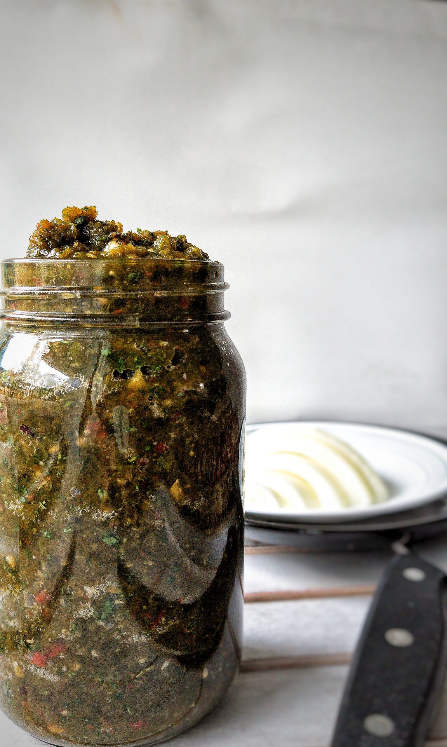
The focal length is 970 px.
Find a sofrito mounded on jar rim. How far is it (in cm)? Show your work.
Position in the image: (104, 239)
Edge pixels: (32, 233), (208, 257)
Span in pixels = √((208 - 32)² + (257 - 233)²) = 178 px
True span ≈ 6.8 cm
Distance from the camera = focal length × true span / span in pixels = 970 × 6.8 / 178 = 37.1 cm
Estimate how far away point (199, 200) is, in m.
0.518
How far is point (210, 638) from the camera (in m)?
0.379
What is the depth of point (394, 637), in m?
0.381
